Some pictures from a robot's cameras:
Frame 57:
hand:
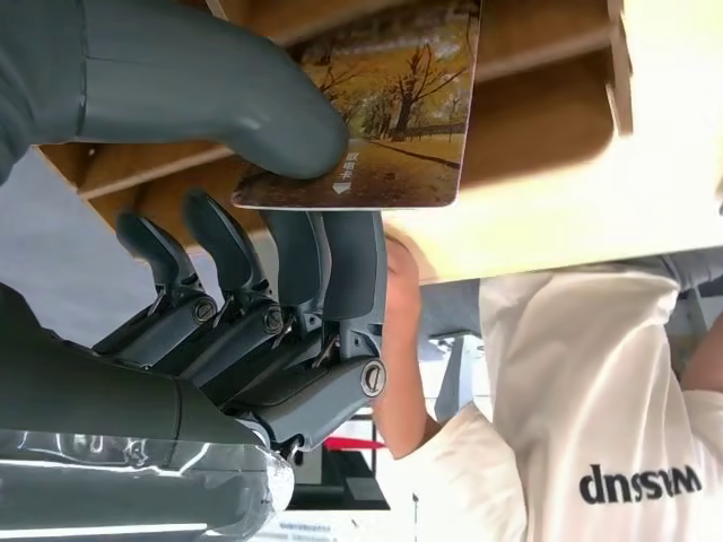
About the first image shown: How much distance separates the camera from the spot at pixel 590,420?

54.5 centimeters

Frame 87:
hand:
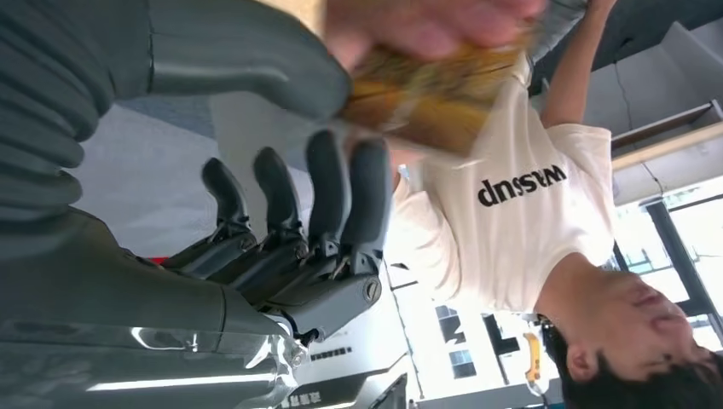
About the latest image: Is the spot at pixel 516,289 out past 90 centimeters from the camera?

no

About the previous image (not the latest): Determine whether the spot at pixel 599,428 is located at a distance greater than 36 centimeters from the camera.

yes

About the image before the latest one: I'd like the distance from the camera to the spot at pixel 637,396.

55.2 centimeters

